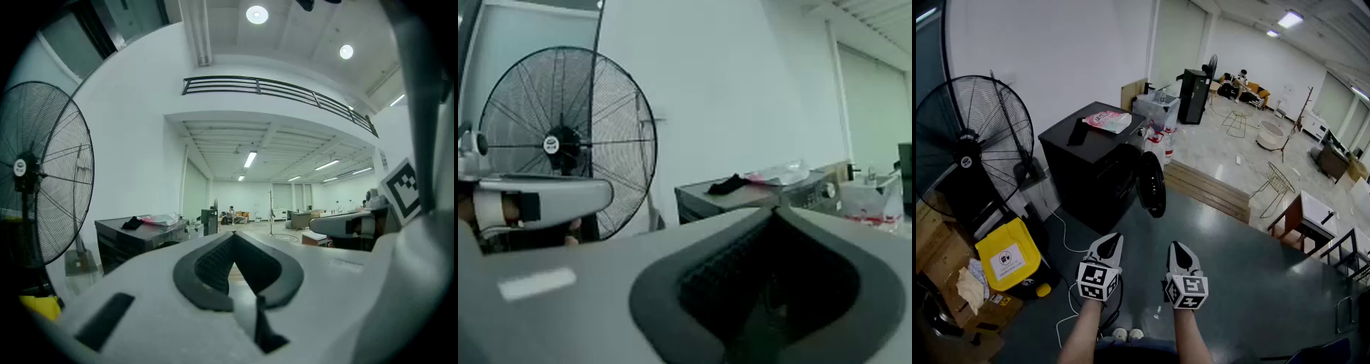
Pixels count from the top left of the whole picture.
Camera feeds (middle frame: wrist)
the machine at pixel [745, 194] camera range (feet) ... 2.7
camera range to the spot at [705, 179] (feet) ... 4.9
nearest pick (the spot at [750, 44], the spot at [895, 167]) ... spot at [750, 44]
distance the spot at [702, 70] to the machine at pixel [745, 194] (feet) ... 3.1
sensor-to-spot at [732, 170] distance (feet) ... 5.1
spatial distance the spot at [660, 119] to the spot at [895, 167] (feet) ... 13.2
